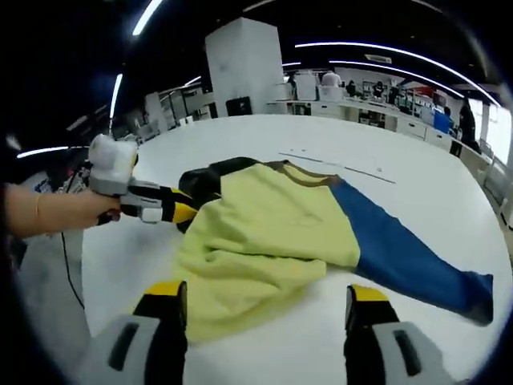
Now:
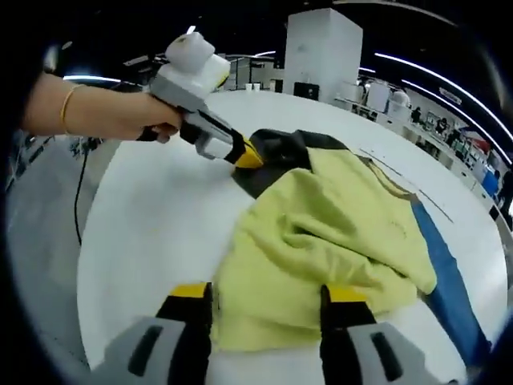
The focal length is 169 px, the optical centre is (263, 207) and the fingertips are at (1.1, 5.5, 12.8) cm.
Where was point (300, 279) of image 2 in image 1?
[220, 283]
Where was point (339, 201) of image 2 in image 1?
[236, 219]
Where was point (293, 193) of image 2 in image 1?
[206, 223]
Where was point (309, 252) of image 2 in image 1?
[220, 263]
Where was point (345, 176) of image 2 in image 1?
[253, 191]
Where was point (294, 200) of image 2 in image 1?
[208, 228]
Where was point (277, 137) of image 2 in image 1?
[195, 176]
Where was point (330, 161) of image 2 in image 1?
[240, 181]
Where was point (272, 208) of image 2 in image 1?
[195, 241]
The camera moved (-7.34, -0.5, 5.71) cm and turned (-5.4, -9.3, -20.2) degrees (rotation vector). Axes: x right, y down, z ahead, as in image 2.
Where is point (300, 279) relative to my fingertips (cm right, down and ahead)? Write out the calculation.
In image 1: (220, 283)
Lens distortion: too large to triangulate
Depth by eye ≈ 12.6 cm
Right of the camera ≈ 3.0 cm
Down from the camera ≈ 5.8 cm
Offset = (right, down, depth) - fingertips = (3.0, 5.8, 12.6) - (1.1, 5.5, 12.8) = (1.9, 0.3, -0.2) cm
Between the fingers? yes
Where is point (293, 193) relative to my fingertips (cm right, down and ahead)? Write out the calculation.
In image 1: (206, 223)
Lens distortion: small
With the camera's turn undone = (206, 223) rotated by (5.4, 9.3, 20.2) degrees = (235, 192)
Shift in x = 235 - 293 = -58 px
Pixels from centre = 235 - 263 = -28 px
Depth = (focal length * move right - pixels from centre * move ahead) / shift = (169 * (-7.34) - (-28) * 5.71) / (-58) = (-1240.46 - (-159.88)) / (-58) = -1080.58 / (-58) = 18.6 cm
Right of the camera = (x - centre x) * depth / focal length = (293 - 263) * 18.6 / 169 = 3.3 cm
Down from the camera = (y - centre y) * depth / focal length = (193 - 207) * 18.6 / 169 = -1.5 cm
Offset = (right, down, depth) - fingertips = (3.3, -1.5, 18.6) - (1.1, 5.5, 12.8) = (2.2, -7.0, 5.8) cm
Between the fingers? no
